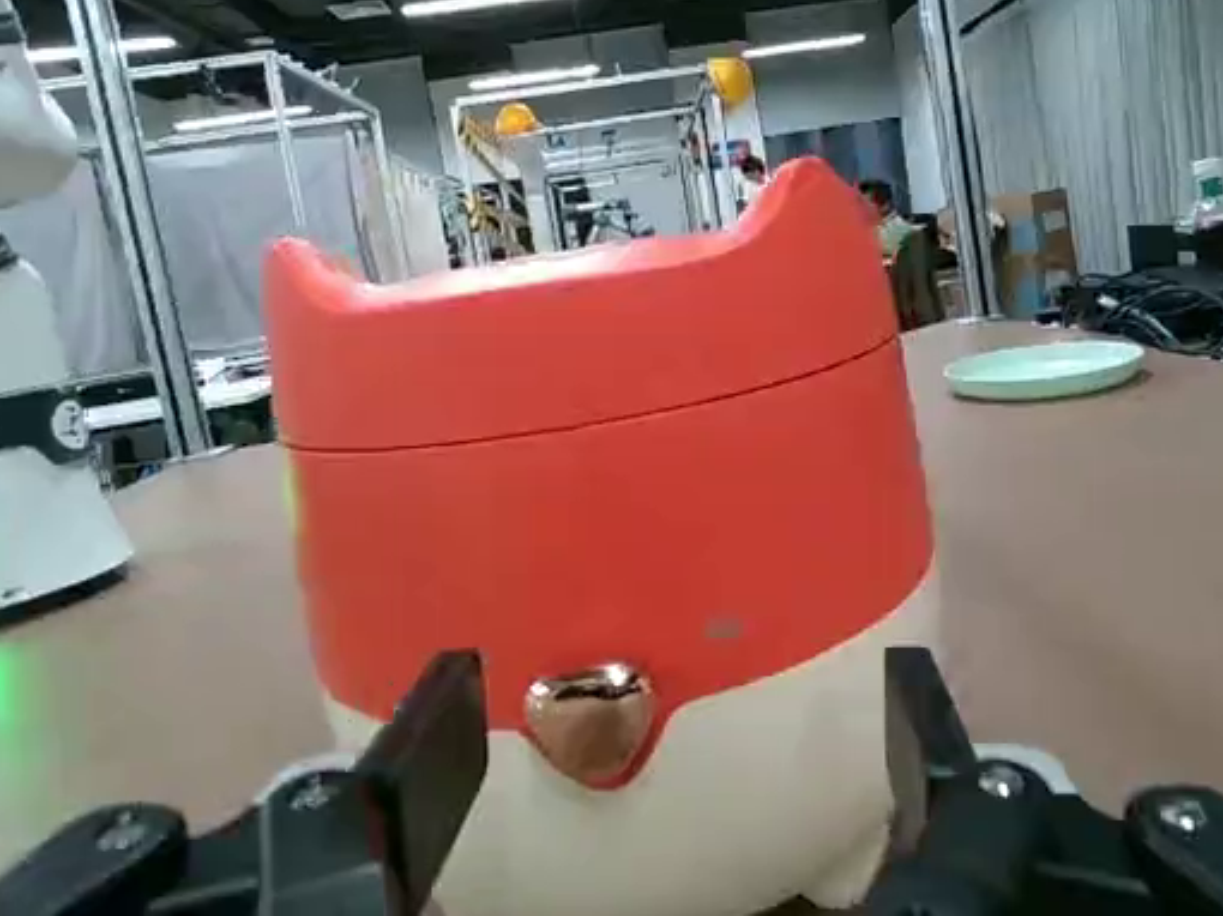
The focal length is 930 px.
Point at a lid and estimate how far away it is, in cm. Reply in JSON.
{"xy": [667, 322], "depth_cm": 18.8}
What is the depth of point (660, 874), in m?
0.204
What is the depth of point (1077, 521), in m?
0.501
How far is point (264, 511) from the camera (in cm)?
84.3
